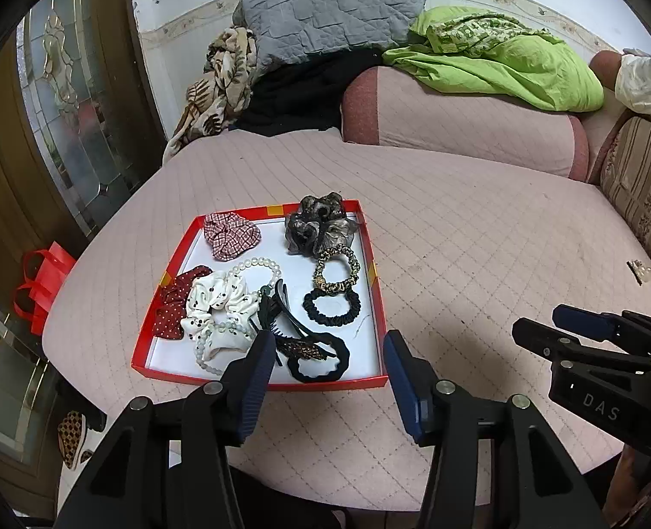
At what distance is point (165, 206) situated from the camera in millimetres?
492

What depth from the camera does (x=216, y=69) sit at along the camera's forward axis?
62.0cm

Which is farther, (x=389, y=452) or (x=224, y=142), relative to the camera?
(x=224, y=142)

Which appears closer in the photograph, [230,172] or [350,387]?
[350,387]

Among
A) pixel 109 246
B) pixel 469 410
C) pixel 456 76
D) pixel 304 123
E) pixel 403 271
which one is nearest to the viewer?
pixel 469 410

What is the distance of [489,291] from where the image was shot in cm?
28.7

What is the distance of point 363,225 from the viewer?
34.6 centimetres

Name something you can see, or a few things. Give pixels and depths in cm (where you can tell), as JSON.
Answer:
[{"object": "pearl bracelet", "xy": [254, 262]}, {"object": "black hair tie", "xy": [332, 307]}, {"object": "red bag", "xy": [40, 281]}, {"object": "pink bolster", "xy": [461, 109], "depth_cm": 53.0}, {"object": "green blanket", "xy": [504, 58]}, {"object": "dark gauzy scrunchie", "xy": [319, 230], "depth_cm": 31.9}]

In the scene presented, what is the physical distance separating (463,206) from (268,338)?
426 mm

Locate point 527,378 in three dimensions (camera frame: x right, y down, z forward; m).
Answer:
(0.213, 0.120, 0.198)

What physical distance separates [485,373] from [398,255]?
0.614ft

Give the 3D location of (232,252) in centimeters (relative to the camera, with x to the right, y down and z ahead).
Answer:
(-12.2, -1.6, 33.2)

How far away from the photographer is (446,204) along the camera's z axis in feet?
1.37

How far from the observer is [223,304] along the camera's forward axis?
0.835ft

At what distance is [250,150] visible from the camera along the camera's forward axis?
61.6 cm

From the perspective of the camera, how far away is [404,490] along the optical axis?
0.16 m

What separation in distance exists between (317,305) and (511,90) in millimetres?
725

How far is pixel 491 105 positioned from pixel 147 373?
34.28 inches
